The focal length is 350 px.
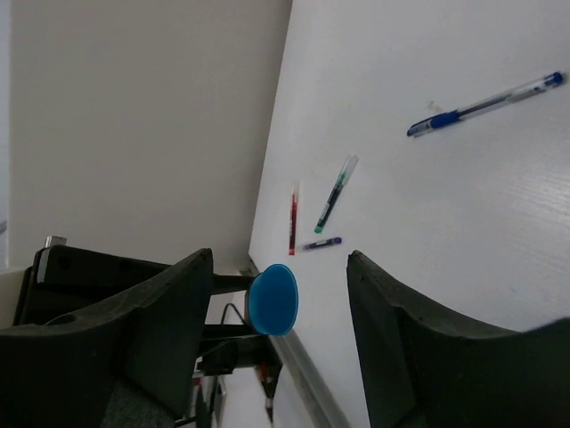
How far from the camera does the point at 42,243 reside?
31.27 inches

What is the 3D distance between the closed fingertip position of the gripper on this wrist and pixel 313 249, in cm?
42.5

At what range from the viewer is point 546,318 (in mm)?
232

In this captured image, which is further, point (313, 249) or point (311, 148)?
point (311, 148)

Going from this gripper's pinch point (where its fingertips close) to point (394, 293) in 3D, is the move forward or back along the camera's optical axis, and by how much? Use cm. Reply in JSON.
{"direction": "back", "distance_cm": 5.5}

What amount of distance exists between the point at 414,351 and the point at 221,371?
66.8cm

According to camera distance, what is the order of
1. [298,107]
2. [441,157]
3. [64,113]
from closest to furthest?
[441,157]
[298,107]
[64,113]

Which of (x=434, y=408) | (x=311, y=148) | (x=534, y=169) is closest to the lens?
(x=434, y=408)

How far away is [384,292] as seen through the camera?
9.5 centimetres

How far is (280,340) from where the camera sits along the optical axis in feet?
2.12

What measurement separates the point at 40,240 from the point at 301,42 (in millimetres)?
729

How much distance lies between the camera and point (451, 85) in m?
0.33

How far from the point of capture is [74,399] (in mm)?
61

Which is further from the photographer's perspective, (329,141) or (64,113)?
(64,113)

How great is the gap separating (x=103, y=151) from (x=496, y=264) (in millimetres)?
806

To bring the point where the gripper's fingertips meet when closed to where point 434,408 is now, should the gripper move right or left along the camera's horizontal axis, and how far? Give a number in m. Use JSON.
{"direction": "right", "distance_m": 0.032}

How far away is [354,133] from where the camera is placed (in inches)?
19.09

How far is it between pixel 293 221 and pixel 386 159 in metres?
0.28

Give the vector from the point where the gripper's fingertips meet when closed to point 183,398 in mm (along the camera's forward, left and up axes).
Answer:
(-36, 30, -42)

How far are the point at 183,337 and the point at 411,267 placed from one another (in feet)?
0.96

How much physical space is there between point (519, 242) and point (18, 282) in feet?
1.07

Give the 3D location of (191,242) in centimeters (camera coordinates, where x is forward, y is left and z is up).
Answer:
(91.0, 26.5, -7.9)

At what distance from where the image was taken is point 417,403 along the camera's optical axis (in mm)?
67

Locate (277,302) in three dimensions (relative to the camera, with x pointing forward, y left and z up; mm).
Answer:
(146, 6, -38)

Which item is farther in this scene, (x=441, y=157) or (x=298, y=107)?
(x=298, y=107)

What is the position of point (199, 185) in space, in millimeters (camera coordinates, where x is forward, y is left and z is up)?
(880, 233, 64)

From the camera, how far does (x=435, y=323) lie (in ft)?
0.24
